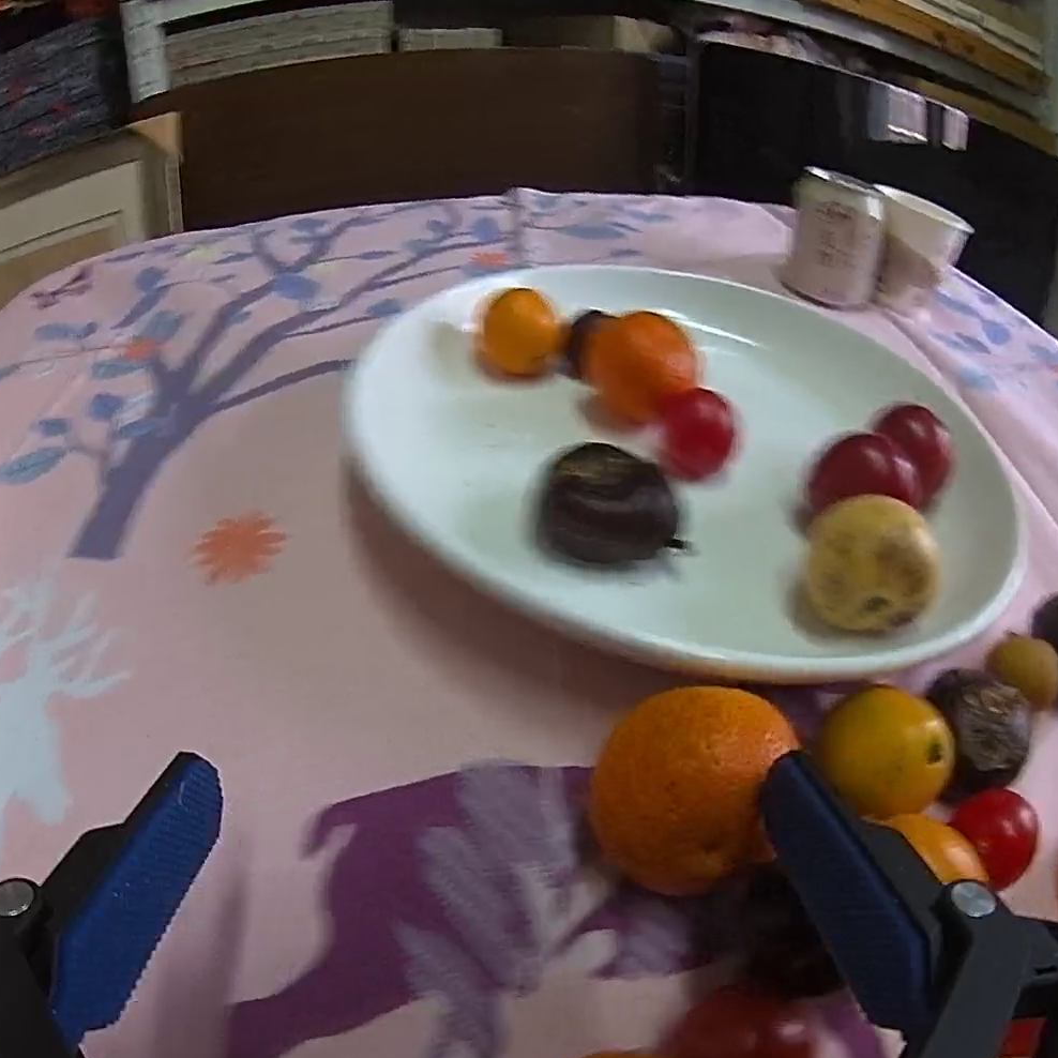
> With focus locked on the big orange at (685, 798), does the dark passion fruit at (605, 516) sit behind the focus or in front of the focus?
behind the focus
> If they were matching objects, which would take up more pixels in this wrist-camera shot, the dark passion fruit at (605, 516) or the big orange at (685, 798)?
the big orange
